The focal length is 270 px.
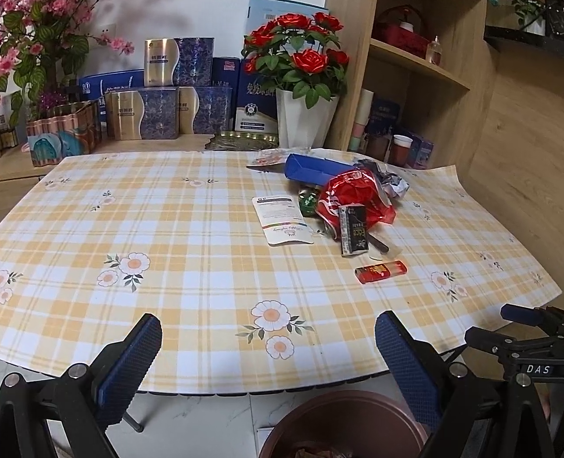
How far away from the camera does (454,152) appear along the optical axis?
774mm

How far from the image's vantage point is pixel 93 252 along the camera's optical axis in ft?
0.943

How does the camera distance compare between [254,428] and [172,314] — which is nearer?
[172,314]

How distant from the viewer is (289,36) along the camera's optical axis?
51.8 cm

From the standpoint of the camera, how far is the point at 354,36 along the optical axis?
57.9 cm

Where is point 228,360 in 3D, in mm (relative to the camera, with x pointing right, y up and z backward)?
(-46, -117, -215)

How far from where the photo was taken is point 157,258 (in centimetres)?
30.3

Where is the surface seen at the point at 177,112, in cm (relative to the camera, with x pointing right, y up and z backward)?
(-32.0, 36.4, -73.9)

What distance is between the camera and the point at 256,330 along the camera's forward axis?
9.80 inches

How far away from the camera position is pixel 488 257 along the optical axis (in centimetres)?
43.8

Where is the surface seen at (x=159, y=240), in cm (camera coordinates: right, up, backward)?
(-16.1, -1.5, -33.1)

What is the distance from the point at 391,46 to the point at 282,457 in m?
0.984

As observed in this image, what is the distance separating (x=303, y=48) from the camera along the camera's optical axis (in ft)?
2.109

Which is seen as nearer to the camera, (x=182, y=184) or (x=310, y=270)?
(x=310, y=270)

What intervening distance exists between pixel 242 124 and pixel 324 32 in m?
0.439

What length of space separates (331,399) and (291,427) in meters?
0.073

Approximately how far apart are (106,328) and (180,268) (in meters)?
0.113

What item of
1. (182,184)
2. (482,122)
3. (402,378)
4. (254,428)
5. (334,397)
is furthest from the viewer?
(482,122)

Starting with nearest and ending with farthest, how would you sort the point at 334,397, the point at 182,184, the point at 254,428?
1. the point at 334,397
2. the point at 182,184
3. the point at 254,428

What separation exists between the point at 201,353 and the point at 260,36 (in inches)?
26.21

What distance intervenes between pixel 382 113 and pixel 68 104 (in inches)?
45.46

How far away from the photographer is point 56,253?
268 millimetres

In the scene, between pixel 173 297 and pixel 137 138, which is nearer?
pixel 173 297
